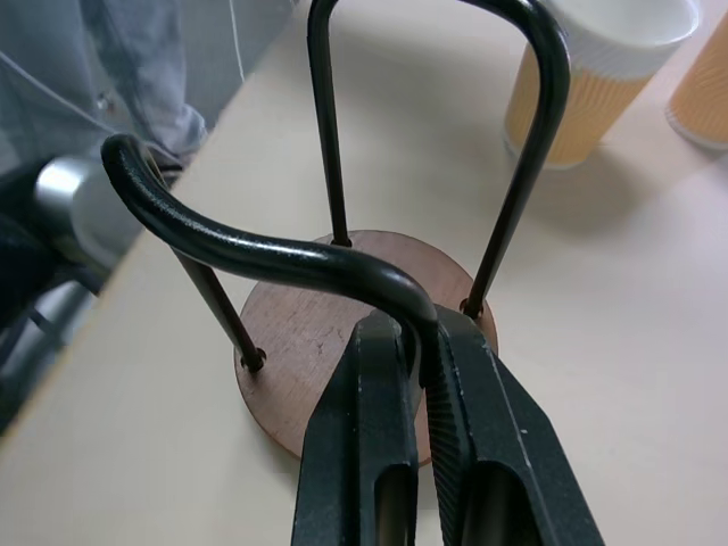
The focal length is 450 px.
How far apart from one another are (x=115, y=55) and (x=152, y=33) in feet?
0.258

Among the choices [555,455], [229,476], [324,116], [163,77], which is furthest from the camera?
[163,77]

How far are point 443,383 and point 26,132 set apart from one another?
857 millimetres

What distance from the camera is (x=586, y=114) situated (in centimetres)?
22.8

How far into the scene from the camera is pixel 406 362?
79 mm

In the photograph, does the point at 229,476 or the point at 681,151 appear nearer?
the point at 229,476

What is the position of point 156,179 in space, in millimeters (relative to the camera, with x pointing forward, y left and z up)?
(68, 31, 14)

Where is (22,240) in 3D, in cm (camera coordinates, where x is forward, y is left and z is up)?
(31.0, 23.5, 2.3)

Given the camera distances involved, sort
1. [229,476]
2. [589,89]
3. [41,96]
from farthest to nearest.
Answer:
[41,96]
[589,89]
[229,476]

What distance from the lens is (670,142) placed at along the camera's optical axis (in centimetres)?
28.5

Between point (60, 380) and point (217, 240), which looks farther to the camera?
point (60, 380)

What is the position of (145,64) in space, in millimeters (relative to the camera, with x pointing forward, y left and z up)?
(849, 408, 399)

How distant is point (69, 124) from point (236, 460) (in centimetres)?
77.0

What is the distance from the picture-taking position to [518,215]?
0.428 ft

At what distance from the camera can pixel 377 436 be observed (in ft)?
0.198

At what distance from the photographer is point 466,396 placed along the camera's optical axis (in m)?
0.066

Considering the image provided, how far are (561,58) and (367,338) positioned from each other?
0.210 feet

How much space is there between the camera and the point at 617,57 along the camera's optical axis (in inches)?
7.80

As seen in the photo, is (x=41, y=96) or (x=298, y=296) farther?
(x=41, y=96)

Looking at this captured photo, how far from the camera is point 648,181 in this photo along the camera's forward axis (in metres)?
0.267

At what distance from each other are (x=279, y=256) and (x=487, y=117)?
0.255m

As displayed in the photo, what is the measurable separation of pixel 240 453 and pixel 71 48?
2.450ft

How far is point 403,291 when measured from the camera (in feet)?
0.220
